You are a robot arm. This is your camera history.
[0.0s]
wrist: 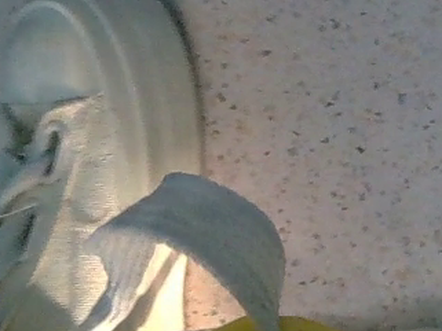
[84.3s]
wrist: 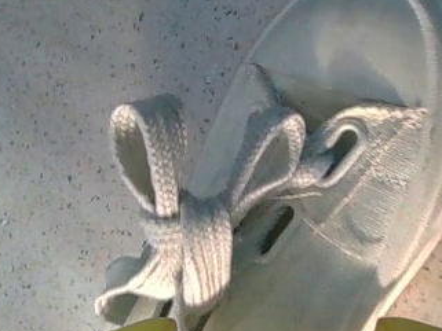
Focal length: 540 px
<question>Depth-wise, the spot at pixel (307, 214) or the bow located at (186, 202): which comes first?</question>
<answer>The bow located at (186, 202), I think.</answer>
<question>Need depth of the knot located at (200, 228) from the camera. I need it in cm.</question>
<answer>14.3 centimetres, roughly.</answer>
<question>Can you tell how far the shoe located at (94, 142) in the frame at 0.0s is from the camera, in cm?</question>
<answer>Approximately 20.4 centimetres.</answer>
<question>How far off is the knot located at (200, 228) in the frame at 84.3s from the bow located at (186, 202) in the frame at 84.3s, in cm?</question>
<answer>Close to 0.8 centimetres.</answer>
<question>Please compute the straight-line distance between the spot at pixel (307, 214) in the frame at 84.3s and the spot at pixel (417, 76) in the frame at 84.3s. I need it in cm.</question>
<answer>5.4 centimetres</answer>
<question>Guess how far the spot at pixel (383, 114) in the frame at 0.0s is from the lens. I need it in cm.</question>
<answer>That's 17.8 centimetres.</answer>
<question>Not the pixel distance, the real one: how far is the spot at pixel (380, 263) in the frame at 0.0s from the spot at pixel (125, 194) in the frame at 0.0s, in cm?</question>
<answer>I get 9.7 centimetres.</answer>
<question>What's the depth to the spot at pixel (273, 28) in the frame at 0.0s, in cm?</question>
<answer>Around 20.2 centimetres.</answer>
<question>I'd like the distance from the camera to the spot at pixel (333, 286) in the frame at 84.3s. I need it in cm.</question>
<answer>It's 16.3 centimetres away.</answer>
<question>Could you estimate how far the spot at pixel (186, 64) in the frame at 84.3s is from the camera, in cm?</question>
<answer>The camera is 28.0 centimetres from the spot at pixel (186, 64) in the frame at 84.3s.</answer>
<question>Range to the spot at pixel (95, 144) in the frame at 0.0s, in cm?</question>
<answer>About 20.4 centimetres.</answer>
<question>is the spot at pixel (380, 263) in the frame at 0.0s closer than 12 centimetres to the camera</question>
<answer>No</answer>
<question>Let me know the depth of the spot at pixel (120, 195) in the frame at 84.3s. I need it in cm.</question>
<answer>Estimated at 30.3 centimetres.</answer>
